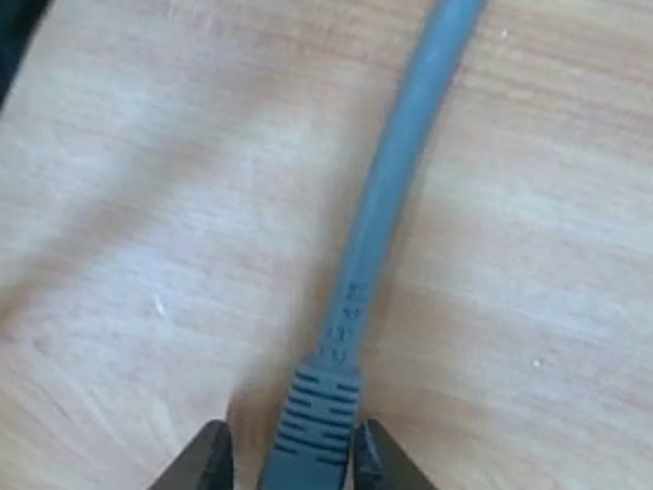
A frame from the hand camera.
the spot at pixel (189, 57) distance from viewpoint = 14.1 centimetres
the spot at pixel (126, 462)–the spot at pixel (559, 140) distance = 8.7 centimetres
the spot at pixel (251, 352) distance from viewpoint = 14.6 centimetres
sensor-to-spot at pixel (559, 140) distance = 13.9 centimetres
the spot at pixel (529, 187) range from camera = 14.0 centimetres
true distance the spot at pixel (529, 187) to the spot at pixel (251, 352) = 5.0 centimetres
